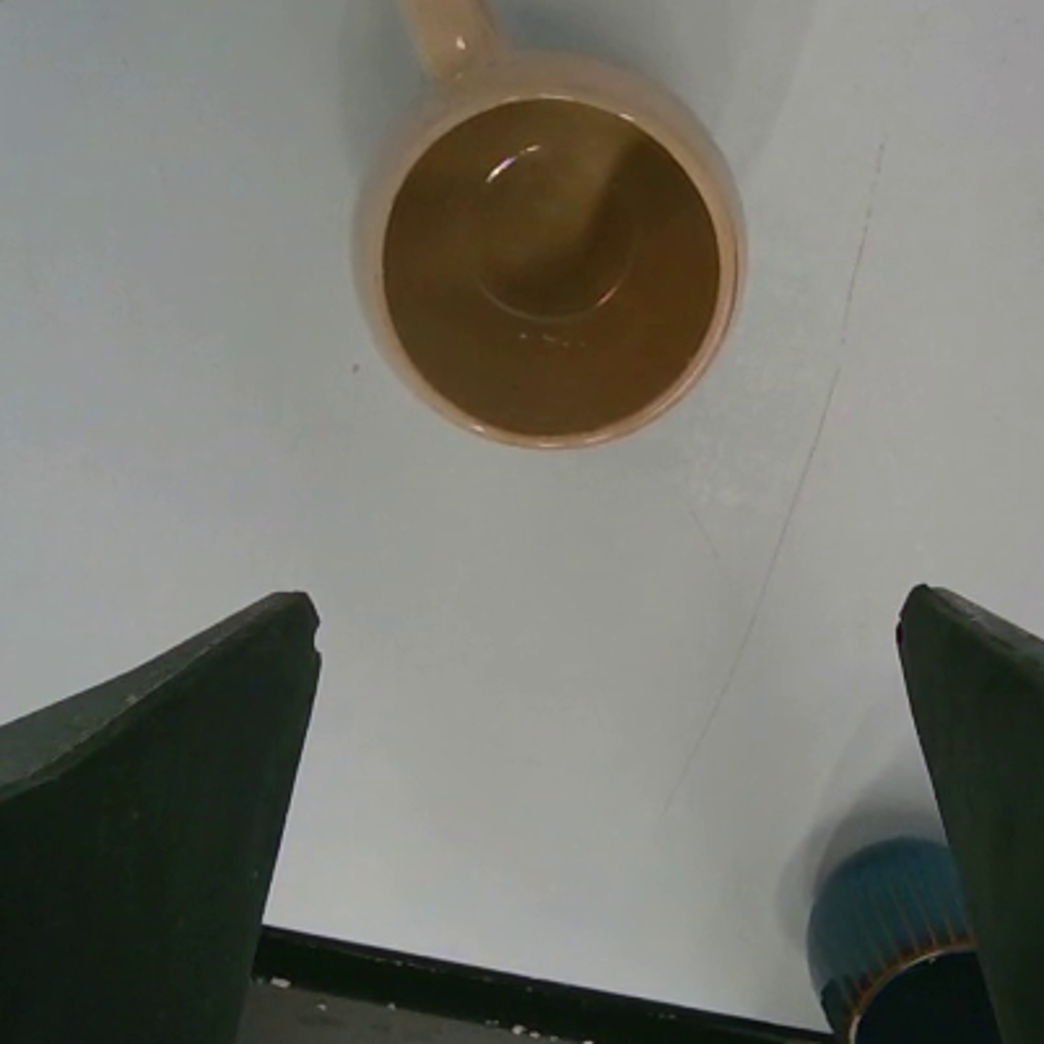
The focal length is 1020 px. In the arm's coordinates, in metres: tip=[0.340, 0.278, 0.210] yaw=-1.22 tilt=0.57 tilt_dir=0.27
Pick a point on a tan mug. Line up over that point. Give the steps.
Tan mug: pixel (546, 235)
Spot straight below the gripper: (589, 429)
Gap right in the image ≈ -0.011 m
Gap up in the image ≈ 0.041 m
Image right, in the arm's axes = (cos(yaw), sin(yaw)) = (cos(-1.22), sin(-1.22)) = (0.344, -0.939)
Image up, in the arm's axes = (-sin(yaw), cos(yaw)) = (0.939, 0.344)
Move = gap right × image right + gap up × image up = -0.011 × (0.344, -0.939) + 0.041 × (0.939, 0.344) = (0.035, 0.024) m
Goal = tip + move = (0.340, 0.278) + (0.035, 0.024) = (0.375, 0.302) m
Distance to move = √(0.035² + 0.024²) = 0.042 m
Lined up to begin with (within 0.02 m)? 0.042 ≥ 0.02, so no
